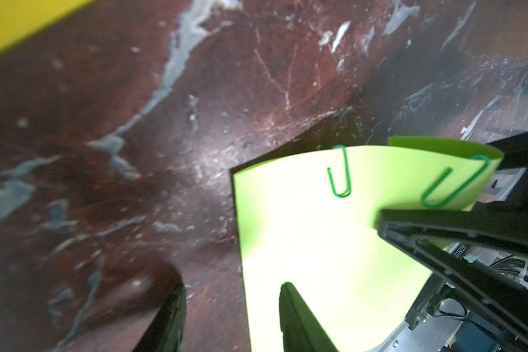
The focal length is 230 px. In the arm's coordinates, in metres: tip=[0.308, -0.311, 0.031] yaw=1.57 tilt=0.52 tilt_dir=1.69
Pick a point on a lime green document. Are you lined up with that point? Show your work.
Lime green document: pixel (313, 243)
Where the gripper would land: (220, 270)
Error right in the picture ≈ 0.050 m
Error up in the picture ≈ -0.001 m
Picture right, in the arm's axes = (cos(yaw), sin(yaw)) = (cos(1.57), sin(1.57)) = (0.001, 1.000)
Picture up, in the arm's axes = (-sin(yaw), cos(yaw)) = (-1.000, 0.001)
Move = error right × picture right + error up × picture up = 0.050 × (0.001, 1.000) + (-0.001) × (-1.000, 0.001) = (0.001, 0.050) m
Goal = tip + move = (0.308, -0.311) + (0.001, 0.050) = (0.309, -0.261) m
Distance to move = √(0.001² + 0.050²) = 0.050 m
Lined up (within 0.02 m)? 0.050 ≥ 0.02, so no
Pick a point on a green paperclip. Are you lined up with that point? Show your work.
Green paperclip: pixel (479, 156)
Where the gripper would land: (220, 270)
Error right in the picture ≈ 0.103 m
Error up in the picture ≈ 0.046 m
Picture right, in the arm's axes = (cos(yaw), sin(yaw)) = (cos(1.57), sin(1.57)) = (0.001, 1.000)
Picture up, in the arm's axes = (-sin(yaw), cos(yaw)) = (-1.000, 0.001)
Move = error right × picture right + error up × picture up = 0.103 × (0.001, 1.000) + 0.046 × (-1.000, 0.001) = (-0.046, 0.103) m
Goal = tip + move = (0.308, -0.311) + (-0.046, 0.103) = (0.262, -0.208) m
Distance to move = √((-0.046)² + 0.103²) = 0.113 m
Lined up (within 0.02 m)? 0.113 ≥ 0.02, so no
